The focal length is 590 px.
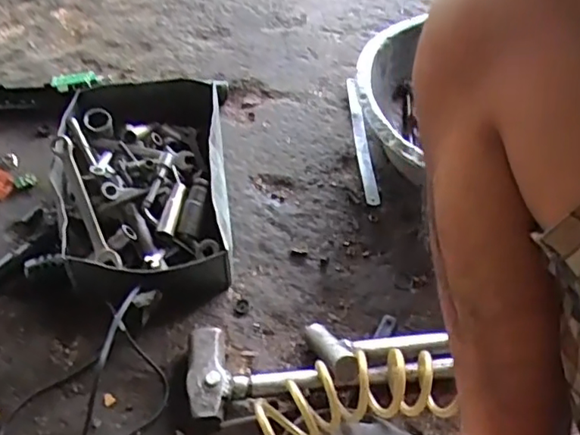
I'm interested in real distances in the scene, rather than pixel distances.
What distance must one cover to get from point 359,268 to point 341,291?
0.04 m

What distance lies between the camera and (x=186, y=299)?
723 millimetres

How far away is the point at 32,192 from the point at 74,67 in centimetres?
30.8

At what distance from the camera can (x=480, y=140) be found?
32.6cm

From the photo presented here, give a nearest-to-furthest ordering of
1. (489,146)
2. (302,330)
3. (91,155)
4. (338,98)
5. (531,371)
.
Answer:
(489,146), (531,371), (302,330), (91,155), (338,98)

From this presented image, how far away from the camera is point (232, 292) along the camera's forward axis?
76.2cm

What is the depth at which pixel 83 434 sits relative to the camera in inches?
25.29

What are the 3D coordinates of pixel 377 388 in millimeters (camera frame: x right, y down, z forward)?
(100, 195, 667)

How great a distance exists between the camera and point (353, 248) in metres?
0.81

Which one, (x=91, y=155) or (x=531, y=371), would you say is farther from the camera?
(x=91, y=155)

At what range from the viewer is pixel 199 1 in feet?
3.94

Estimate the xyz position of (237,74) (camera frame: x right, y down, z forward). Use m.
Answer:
(-0.095, -0.258, 1.057)

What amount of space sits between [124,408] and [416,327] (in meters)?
0.36

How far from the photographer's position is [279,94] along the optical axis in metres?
1.03

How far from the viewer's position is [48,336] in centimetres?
71.8

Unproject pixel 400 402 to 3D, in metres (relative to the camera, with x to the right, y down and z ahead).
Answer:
(0.117, 0.196, 0.622)

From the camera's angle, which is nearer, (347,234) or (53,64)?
(347,234)

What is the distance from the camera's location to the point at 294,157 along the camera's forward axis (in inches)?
36.50

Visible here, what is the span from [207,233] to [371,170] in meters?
0.29

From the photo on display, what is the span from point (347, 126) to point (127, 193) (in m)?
0.39

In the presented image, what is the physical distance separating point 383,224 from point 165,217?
0.31m

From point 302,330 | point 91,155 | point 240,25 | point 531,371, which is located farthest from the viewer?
point 240,25

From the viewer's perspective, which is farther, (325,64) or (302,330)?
(325,64)
